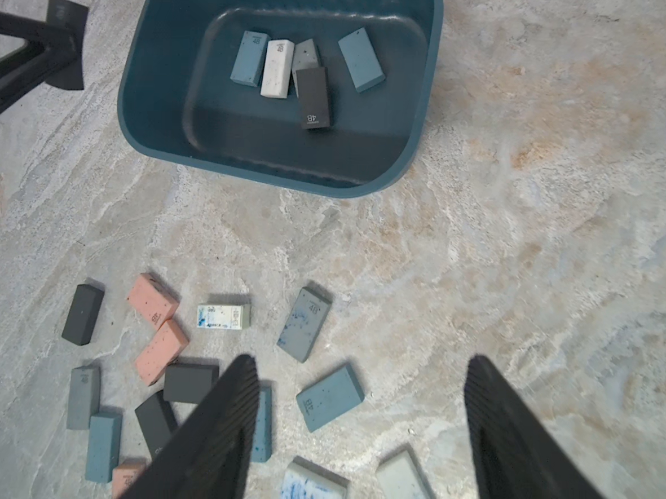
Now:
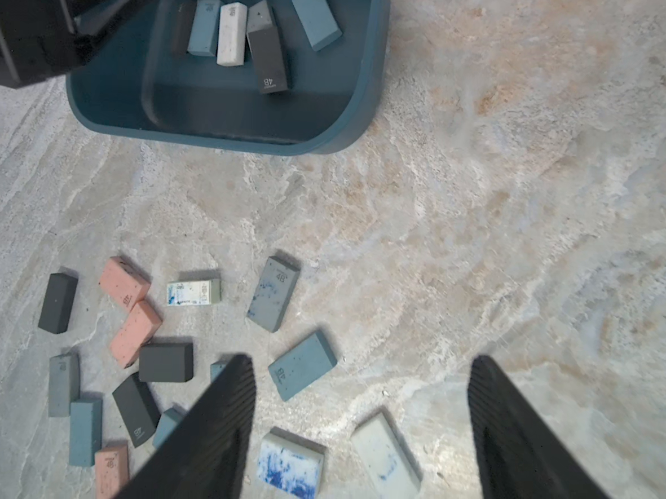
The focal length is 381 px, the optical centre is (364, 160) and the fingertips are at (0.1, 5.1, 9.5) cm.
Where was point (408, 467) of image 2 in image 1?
out of view
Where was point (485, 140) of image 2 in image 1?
[520, 193]
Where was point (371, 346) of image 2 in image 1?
[399, 383]
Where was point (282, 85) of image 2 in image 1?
[324, 122]
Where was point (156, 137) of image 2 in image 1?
[197, 164]
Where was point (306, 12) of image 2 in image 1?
[352, 54]
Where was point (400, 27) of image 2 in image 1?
[441, 77]
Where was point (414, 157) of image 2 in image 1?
[450, 202]
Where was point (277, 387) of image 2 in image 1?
[304, 417]
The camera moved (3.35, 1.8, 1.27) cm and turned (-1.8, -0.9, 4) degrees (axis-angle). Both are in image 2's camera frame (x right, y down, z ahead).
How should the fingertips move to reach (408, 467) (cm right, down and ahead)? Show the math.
Match in image 1: out of view, so can't triangulate
Estimated depth ≈ 23.7 cm
Right of the camera ≈ 2.7 cm
Down from the camera ≈ 17.8 cm
From the fingertips = (right, down, depth) − fingertips = (2.7, 17.8, 23.7) − (0.1, 5.1, 9.5) = (2.6, 12.7, 14.2) cm
Between the fingers? no
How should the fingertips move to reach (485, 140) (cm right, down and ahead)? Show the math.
Match in image 1: (520, 193)
Lens distortion: small
Corrected for the turn = (520, 193) rotated by (1.8, 0.9, -4) degrees = (528, 170)
Shift in x = 528 − 485 = 43 px
Pixels from centre = 528 − 364 = 164 px
Depth = (focal length × move right − pixels from centre × move ahead) ÷ shift = (381 × 3.35 − 164 × 1.27) ÷ 43 = (1276.35 − 208.28) ÷ 43 = 1068.07 ÷ 43 = 24.8 cm
Right of the camera = (x − centre x) × depth ÷ focal length = (485 − 364) × 24.8 ÷ 381 = 7.9 cm
Down from the camera = (y − centre y) × depth ÷ focal length = (140 − 160) × 24.8 ÷ 381 = -1.3 cm
From the fingertips = (right, down, depth) − fingertips = (7.9, -1.3, 24.8) − (0.1, 5.1, 9.5) = (7.8, -6.4, 15.3) cm
Between the fingers? no
